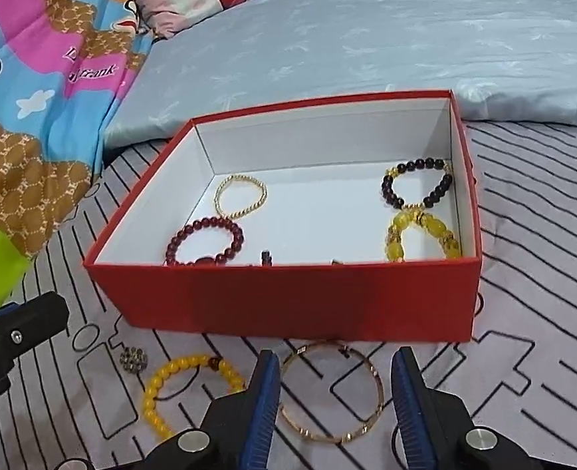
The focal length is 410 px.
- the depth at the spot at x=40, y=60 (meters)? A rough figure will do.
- Roughly 0.56 meters from the viewpoint.
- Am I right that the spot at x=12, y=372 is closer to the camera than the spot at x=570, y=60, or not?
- yep
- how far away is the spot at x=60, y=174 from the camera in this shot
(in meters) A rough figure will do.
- Close to 0.49 meters.
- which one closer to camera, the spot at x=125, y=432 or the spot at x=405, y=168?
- The spot at x=125, y=432 is closer.
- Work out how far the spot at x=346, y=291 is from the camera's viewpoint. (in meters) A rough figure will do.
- Around 0.19 meters.
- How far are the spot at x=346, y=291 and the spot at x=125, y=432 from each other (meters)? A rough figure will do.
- That's roughly 0.16 meters.
